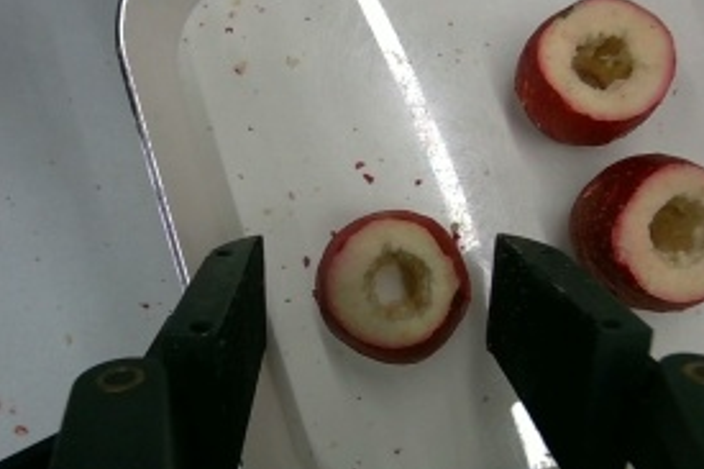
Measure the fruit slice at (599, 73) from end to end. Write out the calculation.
Physical span ≈ 2.8 cm
Opposite edges: (547, 21), (644, 119)
Span in pixels = √((644 - 547)² + (119 - 21)²) = 138 px
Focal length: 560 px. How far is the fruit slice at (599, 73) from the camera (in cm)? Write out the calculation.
Distance = focal length × physical span / span in pixels = 560 × 2.8 / 138 = 11.4 cm
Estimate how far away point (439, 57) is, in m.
0.13
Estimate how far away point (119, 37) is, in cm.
12.2
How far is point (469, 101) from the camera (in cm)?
13.0
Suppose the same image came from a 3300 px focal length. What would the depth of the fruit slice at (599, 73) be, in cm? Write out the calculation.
Distance = focal length × physical span / span in pixels = 3300 × 2.8 / 138 = 67.0 cm
